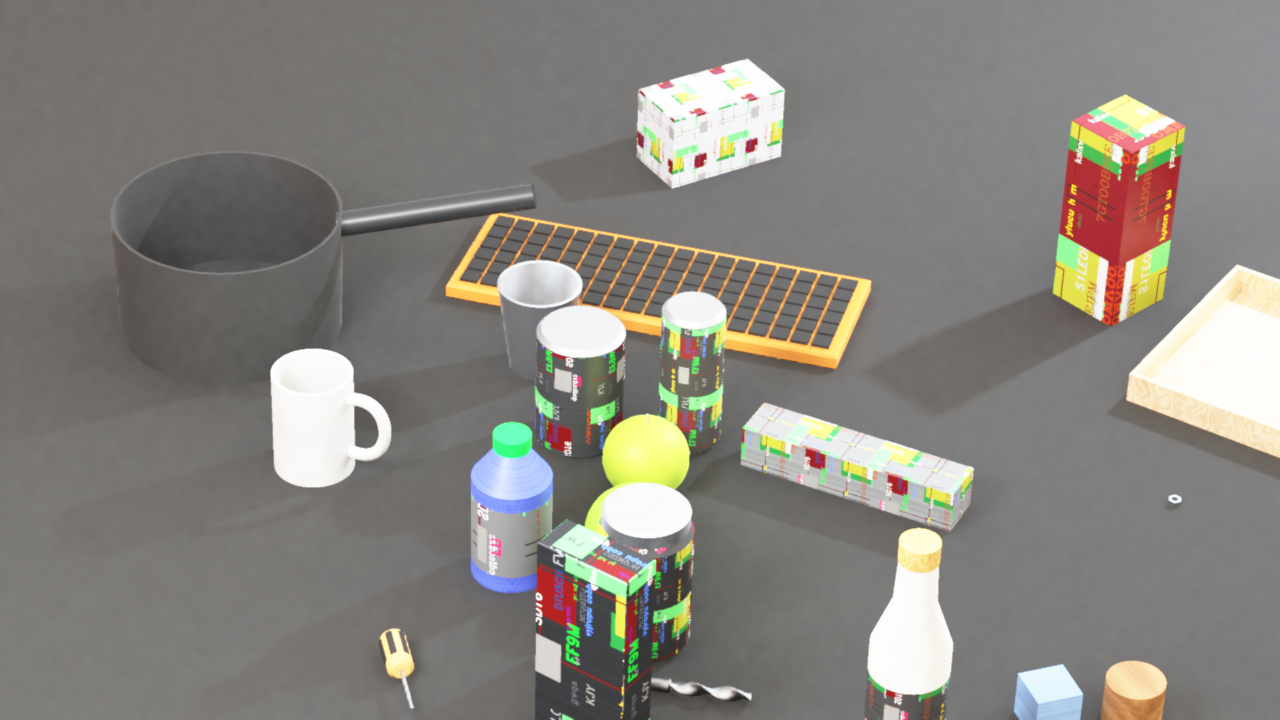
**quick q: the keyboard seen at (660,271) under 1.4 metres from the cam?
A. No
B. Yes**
A. No

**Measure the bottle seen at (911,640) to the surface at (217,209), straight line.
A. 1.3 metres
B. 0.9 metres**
B. 0.9 metres

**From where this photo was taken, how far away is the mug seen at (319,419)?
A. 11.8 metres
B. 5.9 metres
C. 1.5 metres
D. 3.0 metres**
D. 3.0 metres

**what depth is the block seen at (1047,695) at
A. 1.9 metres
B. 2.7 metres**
B. 2.7 metres

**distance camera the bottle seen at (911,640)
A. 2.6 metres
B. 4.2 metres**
A. 2.6 metres

